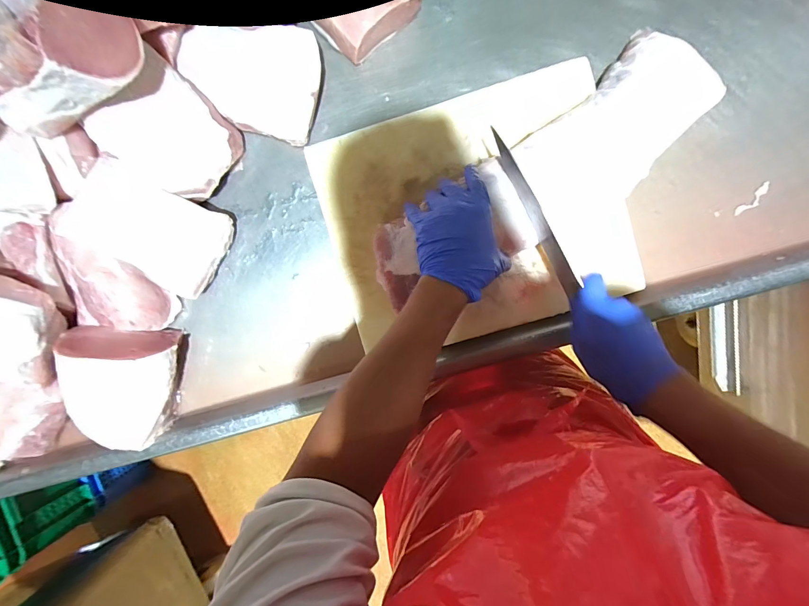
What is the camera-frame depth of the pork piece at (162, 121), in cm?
46.2
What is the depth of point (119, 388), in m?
0.441
